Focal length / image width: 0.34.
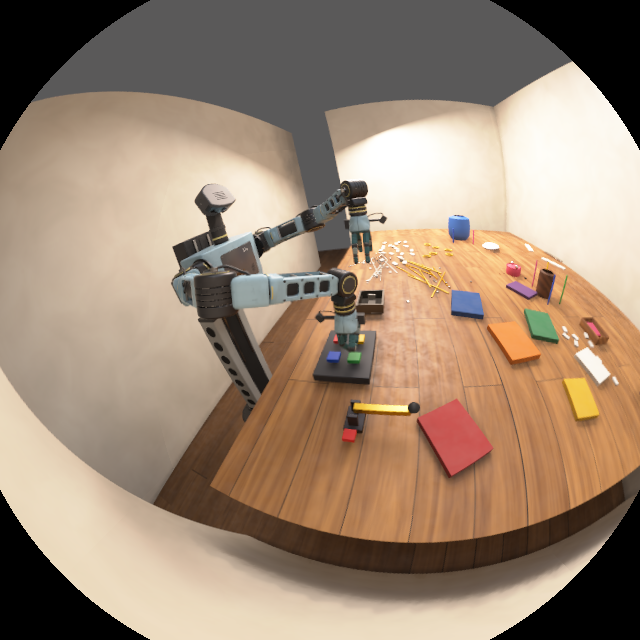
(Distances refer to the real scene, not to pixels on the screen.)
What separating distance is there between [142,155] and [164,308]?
1100 mm

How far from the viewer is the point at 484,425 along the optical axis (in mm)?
403

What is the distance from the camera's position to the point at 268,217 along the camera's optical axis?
2.363 metres

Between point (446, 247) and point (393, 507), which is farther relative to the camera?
point (446, 247)

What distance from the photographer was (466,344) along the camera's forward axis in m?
0.660

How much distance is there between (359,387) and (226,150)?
2.318 meters

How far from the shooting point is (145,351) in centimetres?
104.2

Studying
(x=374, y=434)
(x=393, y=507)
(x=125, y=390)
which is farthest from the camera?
(x=125, y=390)

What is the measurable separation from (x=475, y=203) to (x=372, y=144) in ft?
5.349

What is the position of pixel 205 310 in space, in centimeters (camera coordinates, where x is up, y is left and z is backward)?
(1.8, 21.8, -37.6)

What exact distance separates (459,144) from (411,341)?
3.034 m

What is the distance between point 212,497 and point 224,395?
2.972 ft

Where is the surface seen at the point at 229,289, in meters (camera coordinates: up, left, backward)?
(0.058, 0.173, -0.390)

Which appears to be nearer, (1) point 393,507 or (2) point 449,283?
(1) point 393,507

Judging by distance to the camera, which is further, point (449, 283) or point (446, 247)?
point (446, 247)

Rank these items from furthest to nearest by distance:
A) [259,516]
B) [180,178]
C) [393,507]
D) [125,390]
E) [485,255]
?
1. [485,255]
2. [180,178]
3. [125,390]
4. [259,516]
5. [393,507]

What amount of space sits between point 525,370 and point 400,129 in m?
3.079

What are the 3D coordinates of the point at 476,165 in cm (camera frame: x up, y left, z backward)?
(208.7, -211.4, -187.6)

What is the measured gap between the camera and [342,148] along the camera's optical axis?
233.6cm

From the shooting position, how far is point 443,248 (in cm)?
159.2

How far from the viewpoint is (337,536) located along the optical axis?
2.263 ft

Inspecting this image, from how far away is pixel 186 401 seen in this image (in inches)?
51.88

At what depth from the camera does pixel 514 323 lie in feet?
2.090
